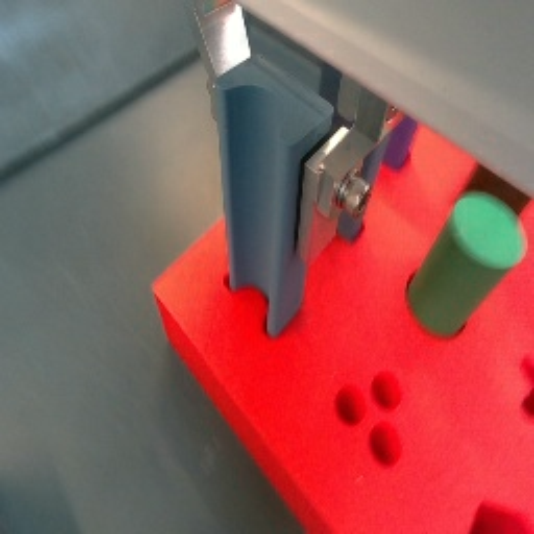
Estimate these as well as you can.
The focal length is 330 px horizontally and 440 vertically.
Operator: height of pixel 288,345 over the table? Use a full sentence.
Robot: Relative to the table, the height of pixel 288,345 is 1.9 inches.
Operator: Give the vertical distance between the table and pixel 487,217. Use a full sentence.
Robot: Relative to the table, the height of pixel 487,217 is 3.9 inches.
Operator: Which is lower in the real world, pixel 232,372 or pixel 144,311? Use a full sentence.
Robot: The one that's lower is pixel 144,311.
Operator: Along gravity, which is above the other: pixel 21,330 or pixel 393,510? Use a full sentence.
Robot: Of pixel 21,330 and pixel 393,510, pixel 393,510 is higher.
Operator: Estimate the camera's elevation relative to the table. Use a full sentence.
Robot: The lens's height over the table is 8.1 inches.
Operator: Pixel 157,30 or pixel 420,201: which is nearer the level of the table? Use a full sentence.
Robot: The one that's lower is pixel 157,30.
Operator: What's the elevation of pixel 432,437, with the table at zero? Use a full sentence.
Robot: Relative to the table, the height of pixel 432,437 is 2.0 inches.
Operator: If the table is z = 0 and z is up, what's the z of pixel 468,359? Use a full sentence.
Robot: Pixel 468,359 is 1.9 inches above the table.
